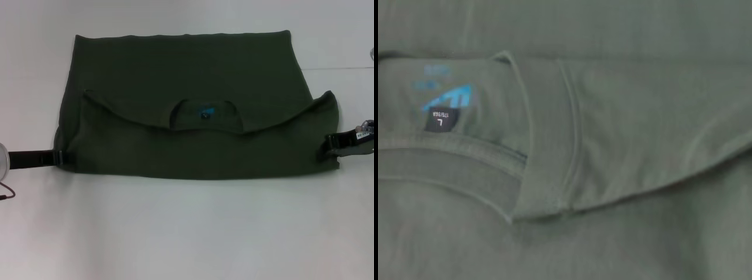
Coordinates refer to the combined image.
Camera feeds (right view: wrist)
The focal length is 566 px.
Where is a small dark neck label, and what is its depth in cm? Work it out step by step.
Location: (439, 119)
Edge pixels: (440, 132), (444, 106)
Size in the image = √((444 - 440)² + (132 - 106)²) = 26 px
Physical size ≈ 1.5 cm
Depth = focal length × physical size / size in the image = 566 × 1.5 / 26 = 32.7 cm
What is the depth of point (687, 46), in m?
0.272
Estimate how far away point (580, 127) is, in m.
0.278
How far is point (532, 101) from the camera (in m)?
0.295
